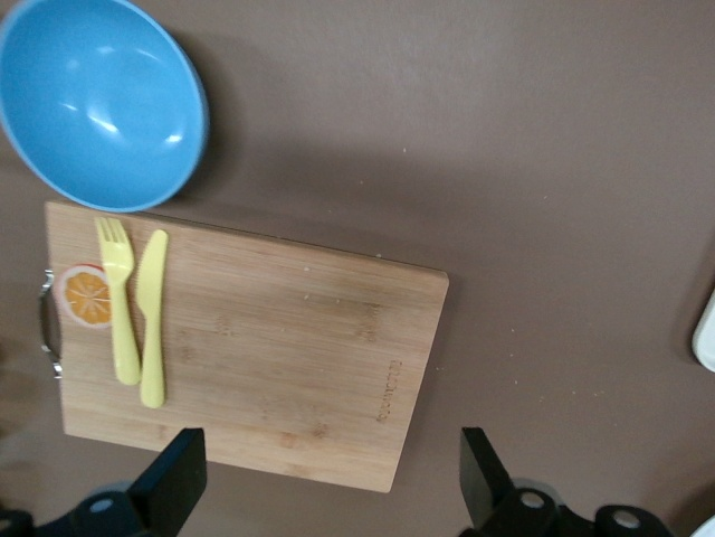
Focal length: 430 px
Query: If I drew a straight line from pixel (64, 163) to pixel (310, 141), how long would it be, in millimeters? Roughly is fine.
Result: approximately 175 millimeters
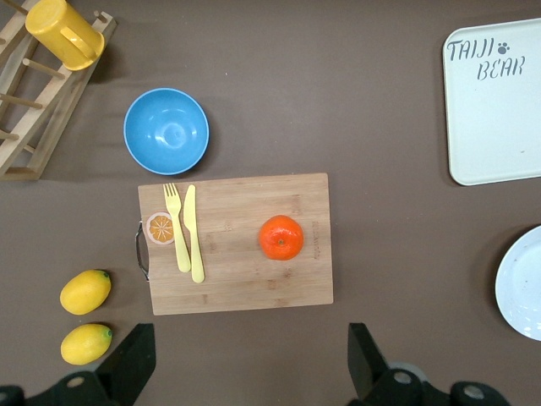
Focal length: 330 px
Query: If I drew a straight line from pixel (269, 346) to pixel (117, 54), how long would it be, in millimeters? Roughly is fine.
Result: approximately 583 millimeters
